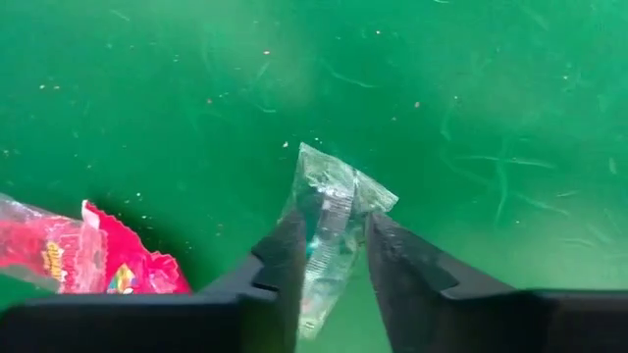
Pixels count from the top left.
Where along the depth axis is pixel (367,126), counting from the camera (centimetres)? 10.5 centimetres
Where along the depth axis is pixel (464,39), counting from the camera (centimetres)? 9.4 centimetres
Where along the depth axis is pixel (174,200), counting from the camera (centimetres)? 12.3 centimetres
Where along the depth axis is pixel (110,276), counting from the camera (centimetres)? 12.3 centimetres
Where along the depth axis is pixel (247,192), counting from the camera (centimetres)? 11.7 centimetres
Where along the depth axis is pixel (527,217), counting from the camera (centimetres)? 10.5 centimetres
